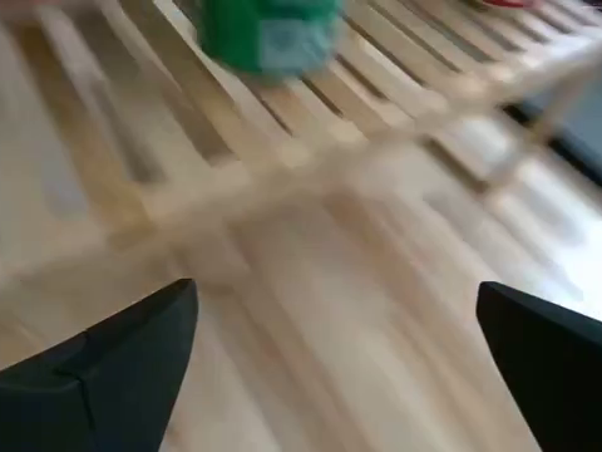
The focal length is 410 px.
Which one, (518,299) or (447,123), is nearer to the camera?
(518,299)

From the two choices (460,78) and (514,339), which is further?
(460,78)

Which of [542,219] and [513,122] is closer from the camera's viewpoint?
[542,219]

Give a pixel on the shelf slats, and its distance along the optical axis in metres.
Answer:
(277, 126), 0.173 metres

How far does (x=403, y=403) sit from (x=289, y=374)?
8.2cm

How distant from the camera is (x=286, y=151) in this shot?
16.5cm

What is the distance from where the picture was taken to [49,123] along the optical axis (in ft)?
0.52

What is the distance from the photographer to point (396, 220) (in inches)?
14.51

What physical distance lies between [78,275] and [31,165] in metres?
0.04

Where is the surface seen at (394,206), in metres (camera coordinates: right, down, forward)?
(0.088, -0.018, 0.378)

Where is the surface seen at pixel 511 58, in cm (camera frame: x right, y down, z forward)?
(12.2, -9.7, 23.1)

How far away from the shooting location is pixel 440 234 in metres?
0.37

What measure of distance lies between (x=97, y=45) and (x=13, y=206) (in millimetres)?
93

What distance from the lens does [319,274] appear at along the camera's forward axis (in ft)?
1.08

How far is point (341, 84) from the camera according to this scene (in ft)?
0.64

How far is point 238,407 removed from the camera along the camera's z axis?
0.26 meters

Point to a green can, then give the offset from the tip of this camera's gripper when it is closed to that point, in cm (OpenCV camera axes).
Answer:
[267, 32], offset (-2.6, -9.7, 5.5)

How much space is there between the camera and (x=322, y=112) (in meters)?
0.18

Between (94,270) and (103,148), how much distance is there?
0.05 meters
